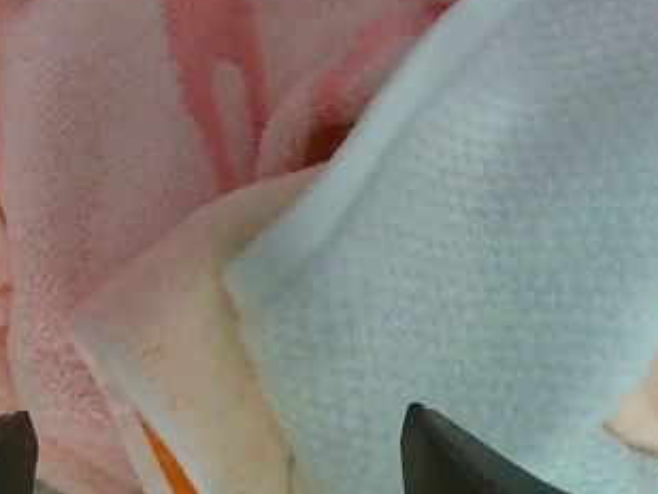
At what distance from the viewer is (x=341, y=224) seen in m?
0.179

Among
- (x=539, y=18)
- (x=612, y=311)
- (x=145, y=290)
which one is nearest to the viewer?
(x=145, y=290)

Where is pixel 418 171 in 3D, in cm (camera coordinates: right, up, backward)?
(1.9, 1.6, -19.0)

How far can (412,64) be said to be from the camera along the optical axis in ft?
0.655

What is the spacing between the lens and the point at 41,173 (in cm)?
19.9

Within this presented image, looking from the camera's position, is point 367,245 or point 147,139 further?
point 147,139

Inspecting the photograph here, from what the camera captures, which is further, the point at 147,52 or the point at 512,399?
the point at 147,52

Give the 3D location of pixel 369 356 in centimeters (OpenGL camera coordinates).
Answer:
(0.8, -2.3, -17.8)

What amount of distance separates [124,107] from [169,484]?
9.4cm

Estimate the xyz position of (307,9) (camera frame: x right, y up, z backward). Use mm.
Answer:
(-7, 63, -232)

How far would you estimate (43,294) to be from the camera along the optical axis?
0.650 ft

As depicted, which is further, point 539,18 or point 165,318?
point 539,18

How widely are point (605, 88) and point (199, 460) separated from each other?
0.414 ft

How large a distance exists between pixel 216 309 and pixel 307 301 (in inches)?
0.83

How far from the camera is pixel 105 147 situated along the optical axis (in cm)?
20.6

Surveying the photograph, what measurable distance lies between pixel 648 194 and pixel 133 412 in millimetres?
126

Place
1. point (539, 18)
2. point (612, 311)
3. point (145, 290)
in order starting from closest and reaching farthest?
1. point (145, 290)
2. point (612, 311)
3. point (539, 18)

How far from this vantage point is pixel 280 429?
0.192 metres

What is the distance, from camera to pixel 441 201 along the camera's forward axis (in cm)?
19.2

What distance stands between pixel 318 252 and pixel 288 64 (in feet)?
0.242

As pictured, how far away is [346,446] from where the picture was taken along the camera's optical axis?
181mm

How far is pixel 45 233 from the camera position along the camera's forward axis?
0.651ft
